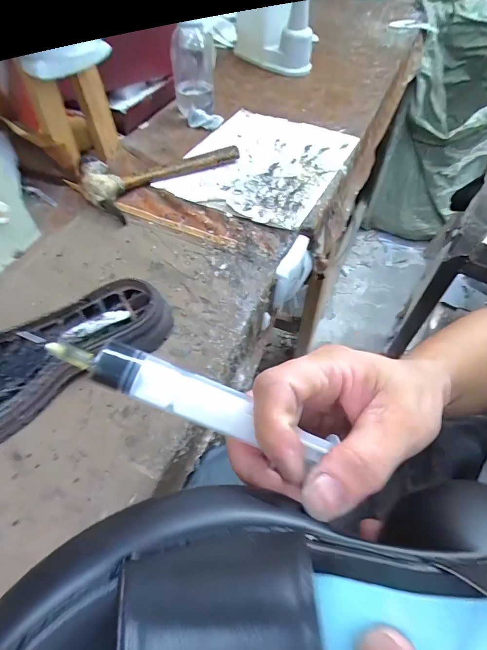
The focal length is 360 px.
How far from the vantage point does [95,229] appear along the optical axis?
0.49m

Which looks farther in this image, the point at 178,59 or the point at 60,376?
the point at 178,59

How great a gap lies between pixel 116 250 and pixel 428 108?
52.93 inches

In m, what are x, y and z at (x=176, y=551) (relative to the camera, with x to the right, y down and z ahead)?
(-0.023, 0.076, 0.121)

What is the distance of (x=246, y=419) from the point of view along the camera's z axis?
16.8cm

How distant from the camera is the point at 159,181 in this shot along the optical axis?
54.2 centimetres

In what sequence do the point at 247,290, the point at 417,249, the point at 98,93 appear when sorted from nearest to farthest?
the point at 247,290
the point at 98,93
the point at 417,249

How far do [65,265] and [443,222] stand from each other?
137.7 centimetres

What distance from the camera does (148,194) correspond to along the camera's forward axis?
534 mm

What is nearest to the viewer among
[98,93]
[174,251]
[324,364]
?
[324,364]

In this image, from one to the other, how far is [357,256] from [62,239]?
1200 millimetres

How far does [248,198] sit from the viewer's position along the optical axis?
51.8cm

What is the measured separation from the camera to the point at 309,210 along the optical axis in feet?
1.64

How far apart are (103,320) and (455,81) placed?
1.62m

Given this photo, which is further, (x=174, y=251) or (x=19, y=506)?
(x=174, y=251)

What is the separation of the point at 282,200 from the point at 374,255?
40.83 inches

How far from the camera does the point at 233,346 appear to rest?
0.38m

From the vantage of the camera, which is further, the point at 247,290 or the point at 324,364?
the point at 247,290

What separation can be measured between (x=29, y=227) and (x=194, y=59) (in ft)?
1.46

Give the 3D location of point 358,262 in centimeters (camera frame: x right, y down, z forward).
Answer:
(45.3, -24.5, 141.2)

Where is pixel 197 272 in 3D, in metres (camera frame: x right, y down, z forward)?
(-0.055, -0.064, 0.436)

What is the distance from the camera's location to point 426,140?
4.128 feet

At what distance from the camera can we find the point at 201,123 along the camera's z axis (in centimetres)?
66.8
